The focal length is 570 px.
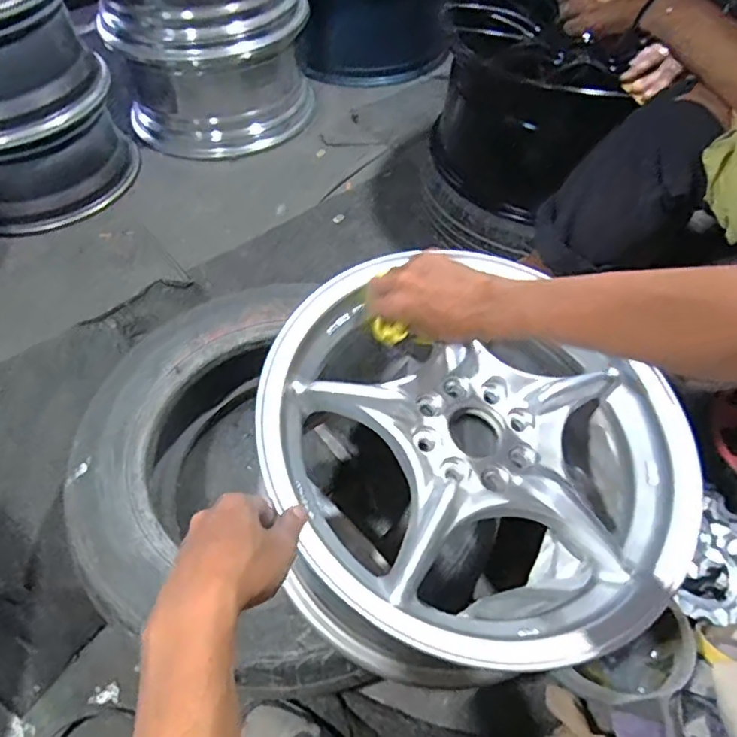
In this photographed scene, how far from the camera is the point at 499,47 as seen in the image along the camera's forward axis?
0.892 metres

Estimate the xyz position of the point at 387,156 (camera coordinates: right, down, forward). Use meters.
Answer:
(0.043, -0.479, 1.286)

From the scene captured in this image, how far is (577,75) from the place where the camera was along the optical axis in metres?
0.853

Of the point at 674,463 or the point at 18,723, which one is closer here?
the point at 674,463

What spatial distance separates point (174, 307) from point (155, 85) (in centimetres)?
56.6

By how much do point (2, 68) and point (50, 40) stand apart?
4.07 inches

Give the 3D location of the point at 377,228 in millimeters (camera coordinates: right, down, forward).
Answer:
(18, -285, 1161)

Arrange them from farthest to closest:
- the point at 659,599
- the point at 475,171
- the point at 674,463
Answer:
the point at 475,171
the point at 674,463
the point at 659,599

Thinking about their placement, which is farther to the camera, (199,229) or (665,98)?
(199,229)

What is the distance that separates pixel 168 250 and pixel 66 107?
0.364 metres

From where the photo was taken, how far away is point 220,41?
4.046 ft

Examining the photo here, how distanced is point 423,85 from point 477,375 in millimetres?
1104

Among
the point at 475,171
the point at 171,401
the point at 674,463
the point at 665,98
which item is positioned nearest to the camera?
the point at 674,463

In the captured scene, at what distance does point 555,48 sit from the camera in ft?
3.065

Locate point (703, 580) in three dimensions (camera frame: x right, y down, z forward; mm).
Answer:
(435, 276, 741)

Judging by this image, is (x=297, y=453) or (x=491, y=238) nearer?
(x=297, y=453)

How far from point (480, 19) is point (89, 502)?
91.4 centimetres

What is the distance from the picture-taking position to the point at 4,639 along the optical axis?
724 millimetres

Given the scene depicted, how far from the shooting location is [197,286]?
43.48 inches

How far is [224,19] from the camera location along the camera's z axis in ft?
3.961

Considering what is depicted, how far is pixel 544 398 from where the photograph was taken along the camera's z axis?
1.875ft

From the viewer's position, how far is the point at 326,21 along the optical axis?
139.4 cm

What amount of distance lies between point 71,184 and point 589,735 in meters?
1.355
